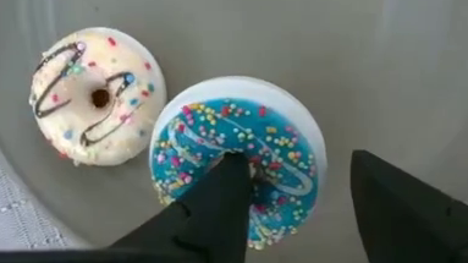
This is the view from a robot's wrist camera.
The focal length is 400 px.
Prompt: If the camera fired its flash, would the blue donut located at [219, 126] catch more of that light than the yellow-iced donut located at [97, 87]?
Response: yes

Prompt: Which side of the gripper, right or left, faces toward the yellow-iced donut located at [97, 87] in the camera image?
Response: left

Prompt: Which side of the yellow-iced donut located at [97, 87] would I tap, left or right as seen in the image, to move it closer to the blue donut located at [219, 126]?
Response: left

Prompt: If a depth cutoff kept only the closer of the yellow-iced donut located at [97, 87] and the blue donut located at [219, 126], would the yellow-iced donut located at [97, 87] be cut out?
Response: yes

